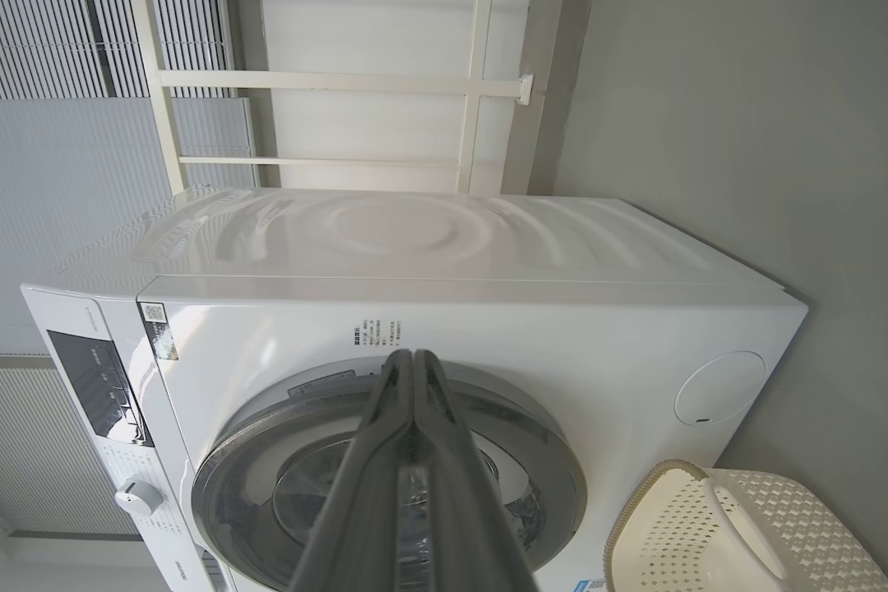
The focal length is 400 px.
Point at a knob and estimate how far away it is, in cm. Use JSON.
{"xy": [140, 498], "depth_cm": 41.2}
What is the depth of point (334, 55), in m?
0.96
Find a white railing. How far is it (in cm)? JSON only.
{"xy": [472, 87], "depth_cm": 95.6}
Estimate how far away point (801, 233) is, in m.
0.41
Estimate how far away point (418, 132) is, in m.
1.07
